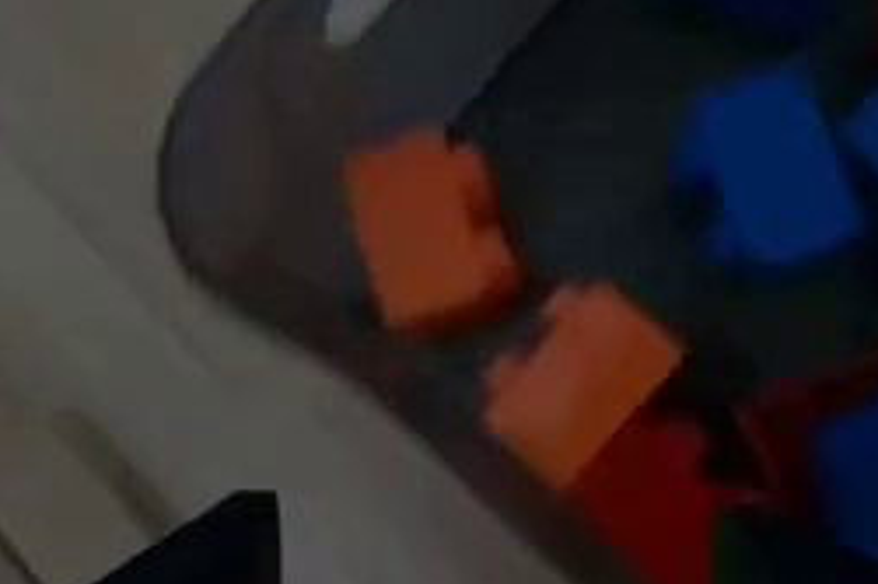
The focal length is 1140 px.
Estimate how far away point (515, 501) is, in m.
0.231
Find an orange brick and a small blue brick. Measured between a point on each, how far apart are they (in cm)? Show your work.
Orange brick: at (414, 180), depth ≈ 20.1 cm
Small blue brick: at (757, 155), depth ≈ 18.8 cm
Offset across the image ≈ 5.7 cm
Depth offset = 20.1 - 18.8 = 1.3 cm
Distance = √(offset across the image² + depth offset²) = √(5.7² + 1.3²) = 5.8 cm
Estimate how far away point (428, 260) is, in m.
0.199
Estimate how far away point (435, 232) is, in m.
0.200
